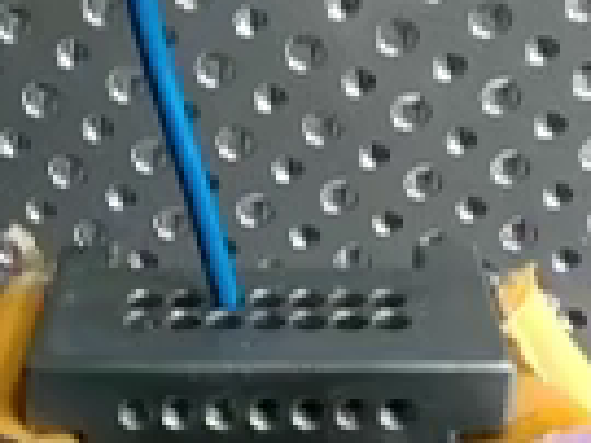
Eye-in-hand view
Prompt: From this vantage point, how far off is the point at (286, 256)? A rough figure will do. Say it as you would aloud.
Response: thirty-two centimetres

Prompt: Find the distance between the point at (326, 168) and the camera. A rough figure will do. Say it as you would aloud.
Response: thirty centimetres

Prompt: Distance of the point at (111, 2) from the lens? A rough figure will do. Say it as you would aloud.
Response: twenty-eight centimetres

Prompt: Could you estimate how far the point at (474, 217) is from the camera? A rough figure will do. Say it as you would aloud.
Response: thirty-two centimetres

Prompt: I want to know how far the point at (37, 230) is from the camera. A rough figure will do. Say it as you would aloud.
Response: thirty-one centimetres

Prompt: how far is the point at (111, 2) from the point at (474, 217) in real life
A rough figure will do. Say it as you would aloud.
Response: ten centimetres

Prompt: What's the depth of the point at (580, 239) in this frame? A rough figure will do. Say it as you would aloud.
Response: thirty-two centimetres

